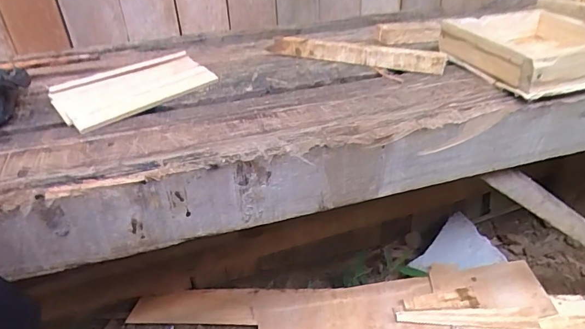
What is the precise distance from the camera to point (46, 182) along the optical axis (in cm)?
32.1

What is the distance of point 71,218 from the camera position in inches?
12.81

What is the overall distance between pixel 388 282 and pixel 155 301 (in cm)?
55.0

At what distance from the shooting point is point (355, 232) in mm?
1051

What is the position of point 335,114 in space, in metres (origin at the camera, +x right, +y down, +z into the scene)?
(0.040, -0.047, 0.388)

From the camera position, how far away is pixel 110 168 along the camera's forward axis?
33.5 cm

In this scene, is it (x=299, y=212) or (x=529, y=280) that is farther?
(x=529, y=280)

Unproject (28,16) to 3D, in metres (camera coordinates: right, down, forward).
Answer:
(-0.408, -0.229, 0.642)

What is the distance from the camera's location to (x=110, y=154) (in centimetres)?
34.7

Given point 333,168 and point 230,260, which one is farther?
point 230,260

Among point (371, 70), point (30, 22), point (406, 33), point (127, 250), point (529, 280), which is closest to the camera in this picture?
point (127, 250)

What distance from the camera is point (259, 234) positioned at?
865 millimetres

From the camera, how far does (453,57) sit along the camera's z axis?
466mm

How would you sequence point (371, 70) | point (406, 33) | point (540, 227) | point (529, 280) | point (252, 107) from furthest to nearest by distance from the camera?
point (540, 227) → point (529, 280) → point (406, 33) → point (371, 70) → point (252, 107)

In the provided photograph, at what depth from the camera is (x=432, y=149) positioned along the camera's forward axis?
0.398 metres

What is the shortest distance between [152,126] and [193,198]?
0.281ft

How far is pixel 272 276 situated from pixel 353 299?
235mm

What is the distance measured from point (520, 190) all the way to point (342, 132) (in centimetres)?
27.9

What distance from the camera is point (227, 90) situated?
0.441 m

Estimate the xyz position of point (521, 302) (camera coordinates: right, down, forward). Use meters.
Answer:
(0.463, 0.278, 0.841)

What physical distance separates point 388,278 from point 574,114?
0.610 m

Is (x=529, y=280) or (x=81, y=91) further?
(x=529, y=280)

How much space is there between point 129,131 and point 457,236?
2.734 ft
